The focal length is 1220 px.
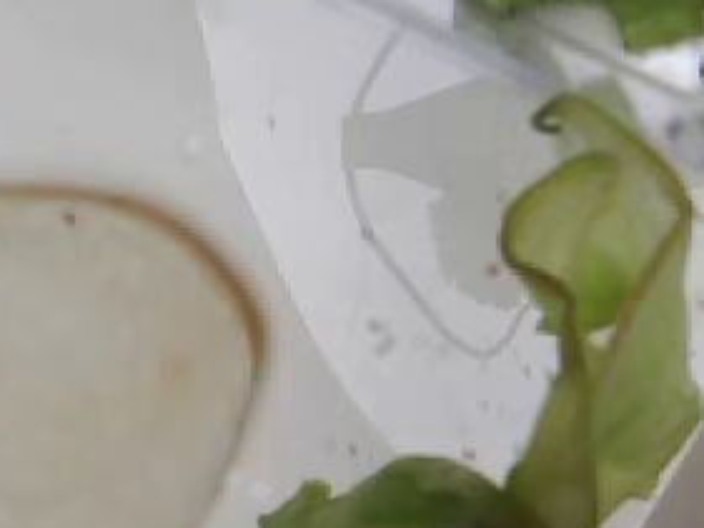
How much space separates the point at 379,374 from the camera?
0.822ft

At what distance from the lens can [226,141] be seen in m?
0.24

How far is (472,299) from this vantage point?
0.797 ft

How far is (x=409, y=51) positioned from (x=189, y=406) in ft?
0.27

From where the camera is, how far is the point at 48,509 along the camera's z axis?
0.865 ft

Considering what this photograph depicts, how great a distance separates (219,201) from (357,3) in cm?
4.8

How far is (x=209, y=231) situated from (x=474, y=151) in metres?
0.06

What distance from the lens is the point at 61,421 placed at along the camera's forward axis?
0.25 meters

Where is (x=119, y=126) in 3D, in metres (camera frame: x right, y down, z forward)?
(-0.045, -0.027, 0.247)

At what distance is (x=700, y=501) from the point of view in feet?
0.81

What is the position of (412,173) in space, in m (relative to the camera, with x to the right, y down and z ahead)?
(0.012, -0.018, 0.238)

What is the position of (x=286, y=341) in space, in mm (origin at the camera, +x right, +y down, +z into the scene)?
(-13, 16, 252)

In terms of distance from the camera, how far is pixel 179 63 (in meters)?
0.24

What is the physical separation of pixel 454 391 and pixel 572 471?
11.9 centimetres

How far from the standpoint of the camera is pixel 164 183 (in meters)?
0.25

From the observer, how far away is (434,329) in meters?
0.25
